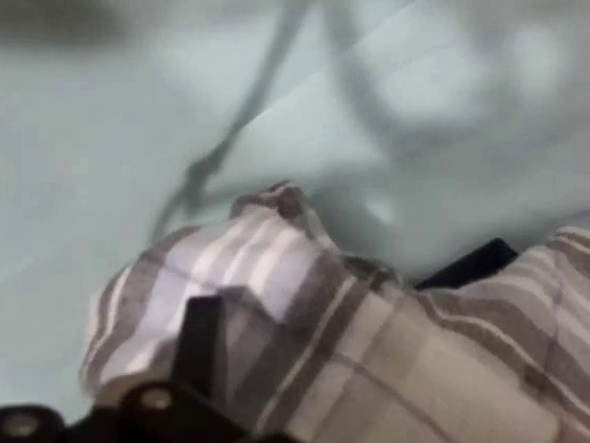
[request] What is the depth value of the surface at (309, 37)?
(A) 14.9 cm
(B) 3.2 cm
(C) 7.0 cm
(D) 31.9 cm
[reply] (D) 31.9 cm
[request] Find out if the surface at (194, 385) is farther than 20 cm from the camera
(A) Yes
(B) No
[reply] (B) No
[request] What's the distance to the surface at (491, 82) from the camera position?
(A) 29.6 cm
(B) 10.3 cm
(C) 17.5 cm
[reply] (A) 29.6 cm
[request] distance from camera to the surface at (351, 79)?
(A) 31.0 cm
(B) 61.3 cm
(C) 15.6 cm
(D) 7.9 cm
[reply] (A) 31.0 cm
[request] Estimate how far from the lens the surface at (472, 249) is.
(A) 28.1 cm
(B) 44.4 cm
[reply] (A) 28.1 cm
[request] Compute the depth of the surface at (518, 40) in camera coordinates.
(A) 17.1 cm
(B) 52.0 cm
(C) 29.8 cm
[reply] (C) 29.8 cm
